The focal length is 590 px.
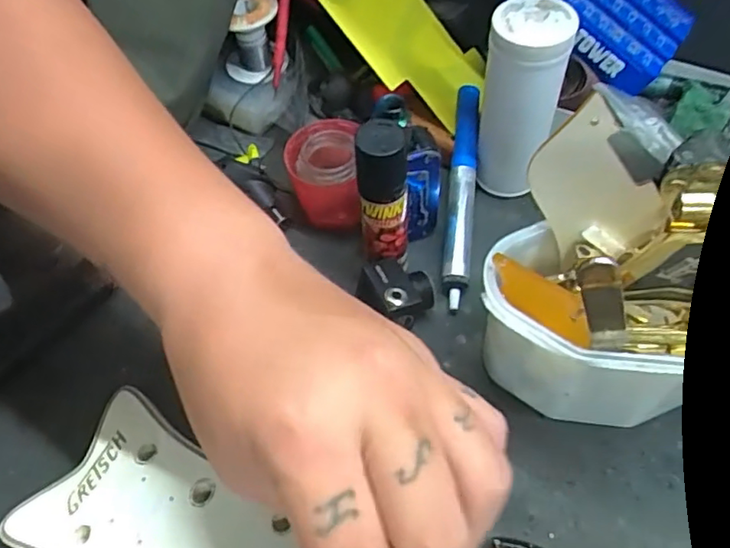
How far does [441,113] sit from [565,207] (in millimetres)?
185

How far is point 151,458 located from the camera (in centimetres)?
30.4

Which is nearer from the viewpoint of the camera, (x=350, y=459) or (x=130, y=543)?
(x=350, y=459)

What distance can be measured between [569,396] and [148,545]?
0.224 metres

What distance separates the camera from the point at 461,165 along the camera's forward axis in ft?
1.405

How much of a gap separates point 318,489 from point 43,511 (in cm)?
20.9

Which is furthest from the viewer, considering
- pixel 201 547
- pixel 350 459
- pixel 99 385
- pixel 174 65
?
pixel 174 65

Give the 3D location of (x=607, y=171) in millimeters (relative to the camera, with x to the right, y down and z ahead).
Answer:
(116, -49, 282)

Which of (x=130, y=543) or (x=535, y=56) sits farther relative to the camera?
(x=535, y=56)

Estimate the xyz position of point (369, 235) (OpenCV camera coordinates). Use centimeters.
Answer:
(0.3, -2.5, 37.4)

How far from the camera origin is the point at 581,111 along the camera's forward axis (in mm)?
257

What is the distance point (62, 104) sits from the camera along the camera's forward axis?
252 millimetres

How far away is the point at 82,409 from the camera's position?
14.63 inches

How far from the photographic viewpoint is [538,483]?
33.8 cm

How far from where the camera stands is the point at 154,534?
0.273 meters

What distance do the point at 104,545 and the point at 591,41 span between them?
41.2 cm

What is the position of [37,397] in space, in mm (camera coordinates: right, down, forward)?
(-209, 79, 378)

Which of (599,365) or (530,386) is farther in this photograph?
(530,386)

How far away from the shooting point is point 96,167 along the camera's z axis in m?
0.247

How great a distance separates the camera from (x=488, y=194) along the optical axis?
0.449m

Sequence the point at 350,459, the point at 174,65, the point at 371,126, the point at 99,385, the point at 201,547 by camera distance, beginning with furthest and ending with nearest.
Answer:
1. the point at 174,65
2. the point at 99,385
3. the point at 371,126
4. the point at 201,547
5. the point at 350,459

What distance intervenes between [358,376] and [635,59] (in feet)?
1.087

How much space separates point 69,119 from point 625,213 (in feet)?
0.865
